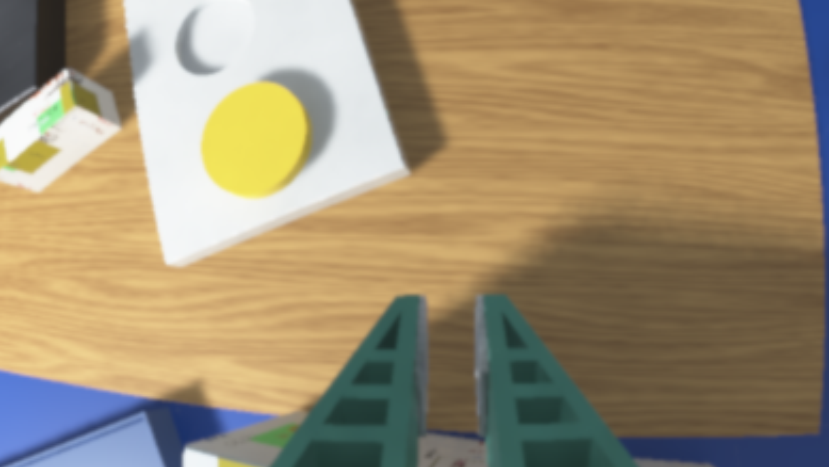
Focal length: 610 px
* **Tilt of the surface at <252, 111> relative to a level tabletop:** 0 deg
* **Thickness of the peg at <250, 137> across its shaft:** 5 cm
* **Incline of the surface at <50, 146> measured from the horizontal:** 90 deg
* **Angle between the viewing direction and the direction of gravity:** 14 deg
